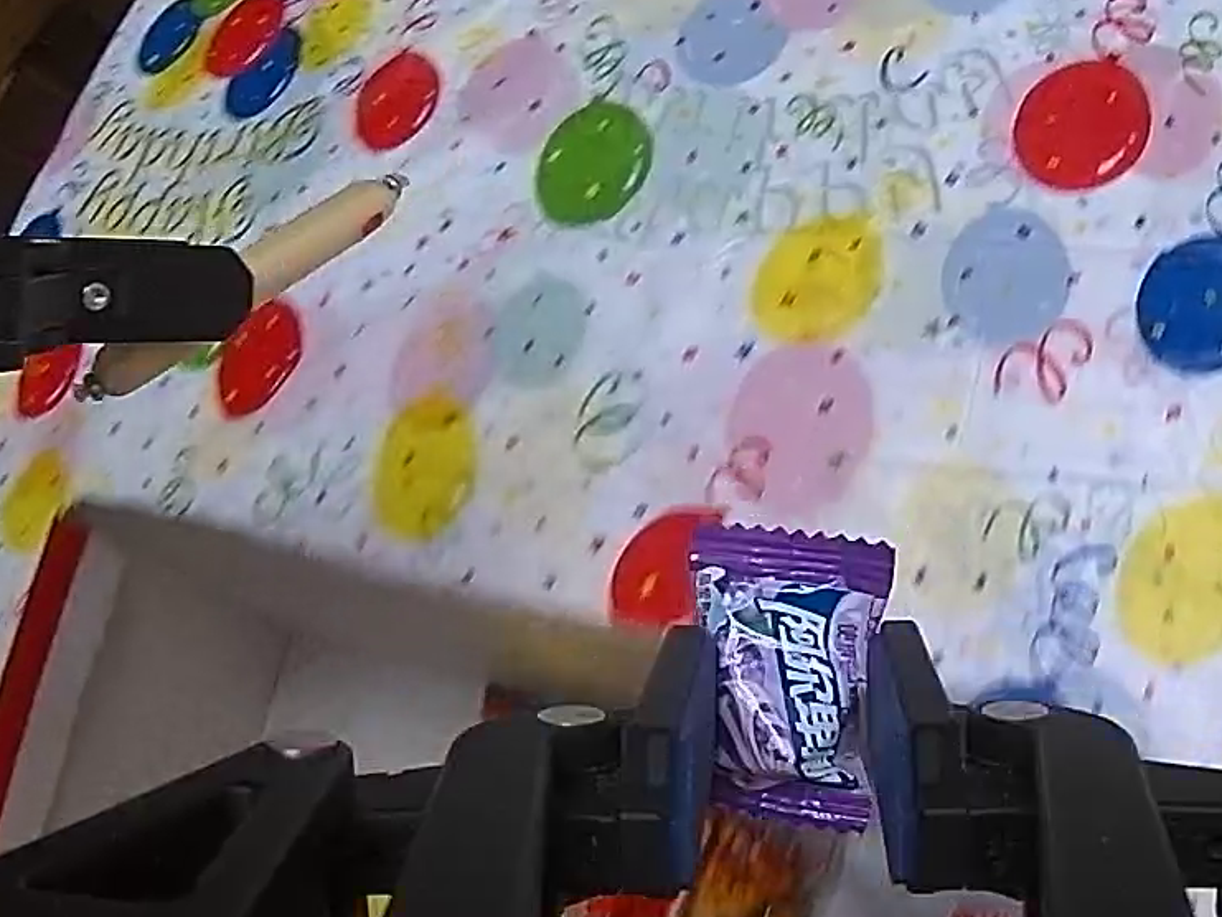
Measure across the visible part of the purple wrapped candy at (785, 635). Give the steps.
Physical size ≈ 3.6 cm
Opposite edges: (772, 821), (793, 529)
Apparent size = √((793 - 772)² + (821 - 529)²) = 293 px
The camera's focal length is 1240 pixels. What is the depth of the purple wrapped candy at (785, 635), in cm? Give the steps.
Distance = focal length × physical size / apparent size = 1240 × 3.6 / 293 = 15.2 cm
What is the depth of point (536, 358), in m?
0.392
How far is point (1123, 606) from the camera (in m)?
0.308
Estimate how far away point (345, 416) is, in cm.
40.5
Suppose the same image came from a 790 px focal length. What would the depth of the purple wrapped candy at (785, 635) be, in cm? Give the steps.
Distance = focal length × physical size / apparent size = 790 × 3.6 / 293 = 9.7 cm
